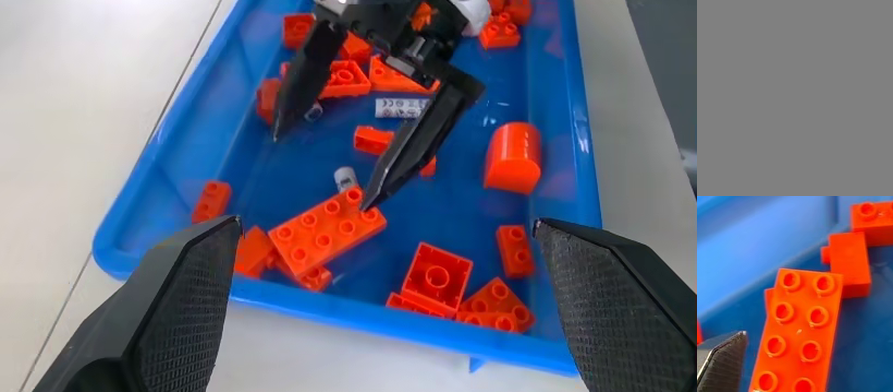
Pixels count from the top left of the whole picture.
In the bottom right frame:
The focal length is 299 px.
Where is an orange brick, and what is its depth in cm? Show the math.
Pixel: (796, 335)
Opposite edges: (763, 332), (833, 344)
Span in pixels = √((833 − 763)² + (344 − 332)²) = 71 px
Physical span ≈ 3.1 cm
Depth = focal length × physical span ÷ span in pixels = 299 × 3.1 ÷ 71 = 13.1 cm
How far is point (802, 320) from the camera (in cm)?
13.2
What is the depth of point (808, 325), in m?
0.131
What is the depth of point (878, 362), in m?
0.142
